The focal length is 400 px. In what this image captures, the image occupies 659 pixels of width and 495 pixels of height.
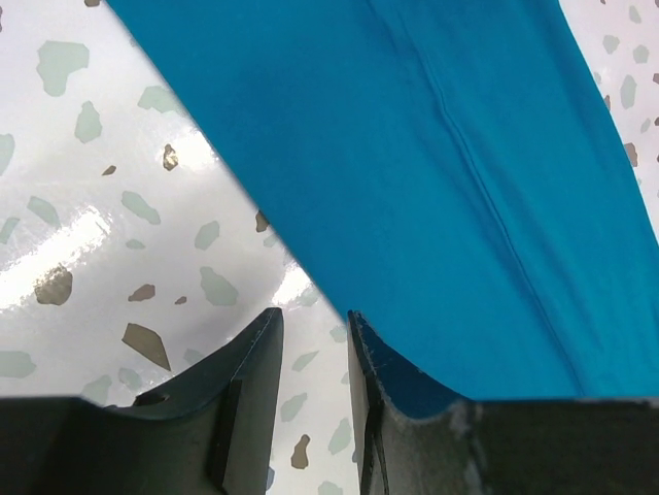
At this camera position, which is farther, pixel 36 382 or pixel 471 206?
pixel 471 206

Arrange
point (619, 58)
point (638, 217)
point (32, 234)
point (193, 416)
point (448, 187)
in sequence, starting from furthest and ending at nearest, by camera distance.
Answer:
point (638, 217) → point (619, 58) → point (448, 187) → point (32, 234) → point (193, 416)

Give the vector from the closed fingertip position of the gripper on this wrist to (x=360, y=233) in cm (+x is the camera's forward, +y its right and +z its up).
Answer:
(5.3, 2.1, 3.3)

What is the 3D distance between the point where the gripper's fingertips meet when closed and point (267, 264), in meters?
0.050

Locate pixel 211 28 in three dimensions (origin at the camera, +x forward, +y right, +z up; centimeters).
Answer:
(16.3, -5.1, 9.1)

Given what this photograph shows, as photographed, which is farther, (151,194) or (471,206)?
(471,206)

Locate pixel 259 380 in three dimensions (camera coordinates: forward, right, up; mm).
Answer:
(99, -19, -32)

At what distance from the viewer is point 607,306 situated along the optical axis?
10.95 inches

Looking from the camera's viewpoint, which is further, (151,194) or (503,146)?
(503,146)

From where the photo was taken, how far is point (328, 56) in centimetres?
18.2

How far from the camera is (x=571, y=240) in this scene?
257 mm

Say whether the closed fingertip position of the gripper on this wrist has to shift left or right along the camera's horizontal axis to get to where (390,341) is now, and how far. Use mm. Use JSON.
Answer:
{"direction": "right", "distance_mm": 38}

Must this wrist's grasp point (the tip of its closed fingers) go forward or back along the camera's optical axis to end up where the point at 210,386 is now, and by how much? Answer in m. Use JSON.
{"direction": "back", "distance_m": 0.068}

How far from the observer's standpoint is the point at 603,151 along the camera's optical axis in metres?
0.257

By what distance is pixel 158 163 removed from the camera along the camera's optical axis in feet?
0.541

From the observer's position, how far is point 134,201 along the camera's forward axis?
163 millimetres

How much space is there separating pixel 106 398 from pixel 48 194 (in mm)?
87

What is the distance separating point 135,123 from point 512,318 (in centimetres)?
22.8

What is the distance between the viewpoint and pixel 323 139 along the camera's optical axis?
0.187 metres

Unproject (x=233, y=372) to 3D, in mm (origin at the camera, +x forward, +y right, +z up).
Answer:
(87, -22, -27)

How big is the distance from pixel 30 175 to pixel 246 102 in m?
0.087

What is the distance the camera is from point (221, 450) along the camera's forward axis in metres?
0.065

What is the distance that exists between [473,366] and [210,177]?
7.24 inches

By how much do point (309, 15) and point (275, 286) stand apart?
0.123 metres

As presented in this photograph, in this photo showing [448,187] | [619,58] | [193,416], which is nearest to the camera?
[193,416]

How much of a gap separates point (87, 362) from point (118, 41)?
0.423 feet

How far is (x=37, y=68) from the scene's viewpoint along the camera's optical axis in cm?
14.6
